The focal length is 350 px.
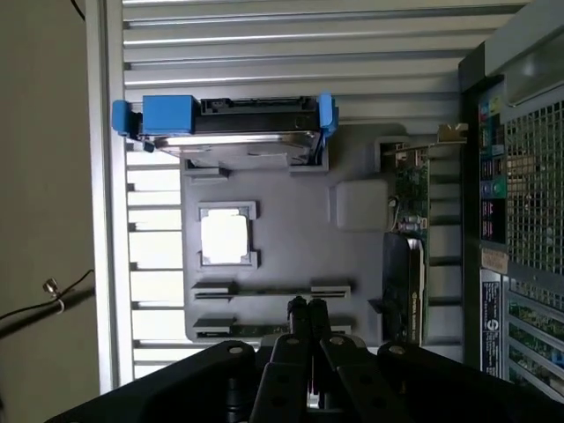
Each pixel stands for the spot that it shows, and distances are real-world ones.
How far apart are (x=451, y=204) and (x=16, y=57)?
58.90 inches

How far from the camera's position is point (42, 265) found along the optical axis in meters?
1.209

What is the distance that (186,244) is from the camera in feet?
1.098

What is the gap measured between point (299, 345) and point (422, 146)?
166 millimetres

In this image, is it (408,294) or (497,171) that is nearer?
(408,294)

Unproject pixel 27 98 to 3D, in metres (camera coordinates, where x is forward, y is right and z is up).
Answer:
(1.199, -0.886, 0.410)

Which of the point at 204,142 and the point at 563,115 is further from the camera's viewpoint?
the point at 563,115

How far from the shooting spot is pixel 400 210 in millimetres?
281

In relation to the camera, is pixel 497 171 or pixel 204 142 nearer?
pixel 204 142

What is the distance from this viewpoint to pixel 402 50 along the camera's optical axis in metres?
0.329

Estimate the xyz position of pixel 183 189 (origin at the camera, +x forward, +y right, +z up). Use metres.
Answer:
(0.334, -0.094, 0.026)

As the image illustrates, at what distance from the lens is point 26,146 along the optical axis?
1201 mm

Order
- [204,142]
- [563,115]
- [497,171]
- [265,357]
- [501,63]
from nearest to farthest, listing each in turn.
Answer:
1. [265,357]
2. [204,142]
3. [563,115]
4. [501,63]
5. [497,171]

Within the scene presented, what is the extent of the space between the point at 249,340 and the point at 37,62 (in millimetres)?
1359

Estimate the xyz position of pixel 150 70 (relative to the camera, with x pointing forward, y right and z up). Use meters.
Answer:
(0.342, -0.130, 0.145)

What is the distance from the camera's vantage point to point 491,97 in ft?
0.947

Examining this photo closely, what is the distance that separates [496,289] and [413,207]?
13.1 centimetres

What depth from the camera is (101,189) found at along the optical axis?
13.58 inches

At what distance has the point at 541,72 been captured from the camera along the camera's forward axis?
0.231m

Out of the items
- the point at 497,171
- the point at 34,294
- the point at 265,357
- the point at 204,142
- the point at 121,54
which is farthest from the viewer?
the point at 34,294

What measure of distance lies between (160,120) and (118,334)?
0.868ft

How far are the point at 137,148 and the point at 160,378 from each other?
305mm

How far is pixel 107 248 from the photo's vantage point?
34.8 cm
